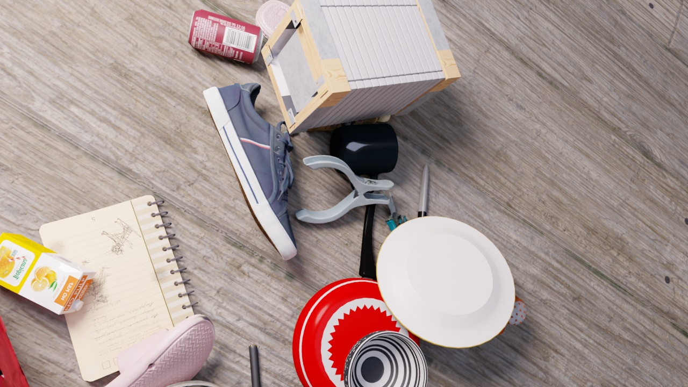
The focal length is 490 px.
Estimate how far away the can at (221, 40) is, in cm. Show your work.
Edges: (190, 26), (261, 47)
Physical size parallel to the image plane: about 12.3 cm
Apparent size = sqrt((261 - 190)^2 + (47 - 26)^2) = 74 px
Distance from the camera = focal length * physical size / apparent size = 490 * 12.3 / 74 = 81.4 cm
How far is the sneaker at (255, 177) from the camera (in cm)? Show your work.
Edges: (224, 86), (294, 257)
Physical size parallel to the image plane: about 28.8 cm
Apparent size = sqrt((294 - 224)^2 + (257 - 86)^2) = 185 px
Distance from the camera = focal length * physical size / apparent size = 490 * 28.8 / 185 = 76.3 cm
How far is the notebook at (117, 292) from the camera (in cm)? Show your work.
Edges: (70, 217), (116, 372)
Physical size parallel to the image plane: about 22.8 cm
Apparent size = sqrt((116 - 70)^2 + (372 - 217)^2) = 162 px
Distance from the camera = focal length * physical size / apparent size = 490 * 22.8 / 162 = 69.0 cm
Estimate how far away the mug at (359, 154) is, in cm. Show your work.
Edges: (329, 151), (398, 151)
Physical size parallel to the image plane: about 11.8 cm
Apparent size = 398 - 329 = 69 px
Distance from the camera = focal length * physical size / apparent size = 490 * 11.8 / 69 = 83.8 cm
